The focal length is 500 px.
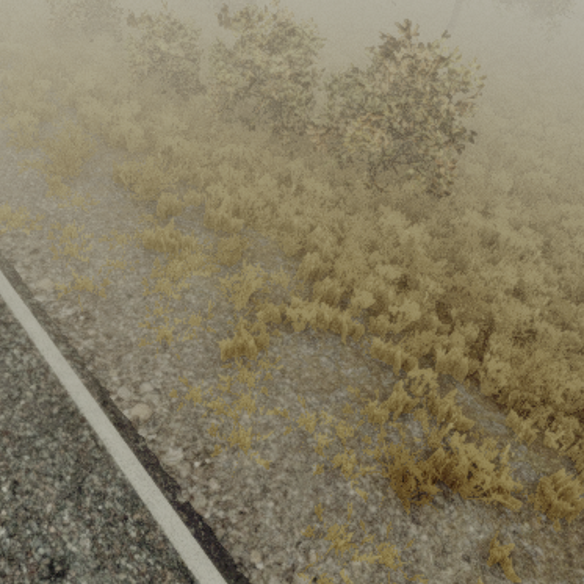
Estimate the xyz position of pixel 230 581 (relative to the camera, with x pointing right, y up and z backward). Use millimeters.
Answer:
(-486, -2197, -4279)

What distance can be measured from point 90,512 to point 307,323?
10.9 feet

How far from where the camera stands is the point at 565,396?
6800 millimetres

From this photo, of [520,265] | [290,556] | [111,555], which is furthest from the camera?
[520,265]

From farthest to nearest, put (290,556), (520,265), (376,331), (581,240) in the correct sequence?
(581,240), (520,265), (376,331), (290,556)

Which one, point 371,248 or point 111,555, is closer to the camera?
point 111,555

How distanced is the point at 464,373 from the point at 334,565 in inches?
114

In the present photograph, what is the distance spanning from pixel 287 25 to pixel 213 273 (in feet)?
18.4

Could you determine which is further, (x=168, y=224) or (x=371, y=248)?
(x=371, y=248)

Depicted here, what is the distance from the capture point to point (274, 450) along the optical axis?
210 inches

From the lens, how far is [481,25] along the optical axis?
26647 millimetres

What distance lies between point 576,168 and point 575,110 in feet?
17.7

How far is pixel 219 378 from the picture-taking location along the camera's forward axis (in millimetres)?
5855

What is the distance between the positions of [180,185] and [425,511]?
21.1 ft

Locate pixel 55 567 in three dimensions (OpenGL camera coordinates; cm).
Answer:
(-177, -200, -404)

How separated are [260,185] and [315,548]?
5.53 metres

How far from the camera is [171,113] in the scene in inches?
390

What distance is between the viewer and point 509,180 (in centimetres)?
1075

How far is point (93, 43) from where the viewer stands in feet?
43.4

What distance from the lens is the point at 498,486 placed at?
17.2 ft

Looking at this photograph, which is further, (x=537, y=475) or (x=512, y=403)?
(x=512, y=403)

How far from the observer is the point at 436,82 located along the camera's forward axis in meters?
8.59

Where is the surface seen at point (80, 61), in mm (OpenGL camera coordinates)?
(-5733, 6248, -12591)
